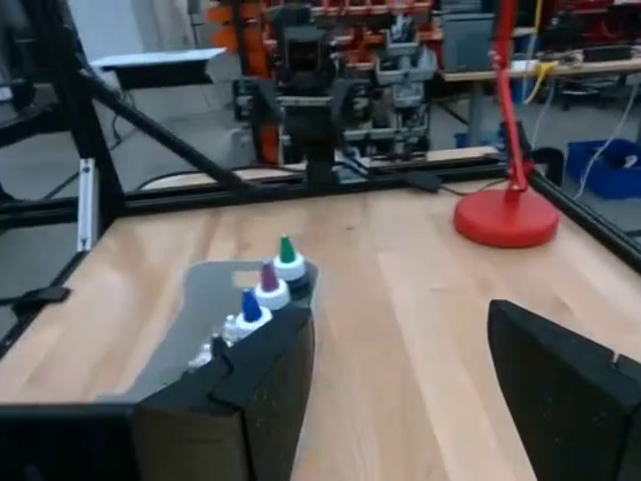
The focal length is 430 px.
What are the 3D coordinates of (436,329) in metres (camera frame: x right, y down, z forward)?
(0.121, 0.092, 0.437)

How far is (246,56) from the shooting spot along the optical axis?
102.43 inches

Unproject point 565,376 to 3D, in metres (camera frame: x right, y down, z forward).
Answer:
(0.042, 0.023, 0.069)

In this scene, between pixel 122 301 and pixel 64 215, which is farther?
pixel 64 215

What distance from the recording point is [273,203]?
761 mm

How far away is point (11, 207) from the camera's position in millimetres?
790

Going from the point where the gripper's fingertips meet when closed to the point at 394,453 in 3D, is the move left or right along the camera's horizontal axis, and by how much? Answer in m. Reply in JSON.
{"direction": "right", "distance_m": 0.036}

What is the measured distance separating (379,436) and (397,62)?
2.169m

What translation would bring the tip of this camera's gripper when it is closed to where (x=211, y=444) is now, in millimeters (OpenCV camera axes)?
(-33, 3, -58)

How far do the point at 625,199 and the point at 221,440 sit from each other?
303.6cm

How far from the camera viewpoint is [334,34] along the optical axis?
220.2 centimetres

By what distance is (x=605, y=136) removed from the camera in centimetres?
309.3

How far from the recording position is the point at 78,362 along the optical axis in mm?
458

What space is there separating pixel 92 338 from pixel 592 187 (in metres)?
2.848

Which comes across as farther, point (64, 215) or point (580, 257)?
point (64, 215)

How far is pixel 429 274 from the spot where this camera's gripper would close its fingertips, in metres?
0.433

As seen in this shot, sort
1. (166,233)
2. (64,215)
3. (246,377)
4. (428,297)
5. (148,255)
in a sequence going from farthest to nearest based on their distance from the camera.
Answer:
(64,215) → (166,233) → (148,255) → (428,297) → (246,377)

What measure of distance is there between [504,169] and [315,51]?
16.00 inches

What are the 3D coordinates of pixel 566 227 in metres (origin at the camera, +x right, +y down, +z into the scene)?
(0.354, -0.018, 0.584)

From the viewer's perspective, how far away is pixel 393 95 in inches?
90.10

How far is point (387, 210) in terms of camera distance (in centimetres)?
69.5

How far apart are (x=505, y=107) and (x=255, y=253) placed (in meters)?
0.420

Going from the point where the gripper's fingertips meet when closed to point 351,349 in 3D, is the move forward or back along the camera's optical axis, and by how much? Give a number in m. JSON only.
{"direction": "forward", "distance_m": 0.319}

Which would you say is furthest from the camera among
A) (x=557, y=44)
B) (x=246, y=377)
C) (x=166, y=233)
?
(x=557, y=44)

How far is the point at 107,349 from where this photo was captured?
0.469 meters

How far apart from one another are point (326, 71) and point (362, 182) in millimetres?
218

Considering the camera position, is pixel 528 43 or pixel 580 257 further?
pixel 528 43
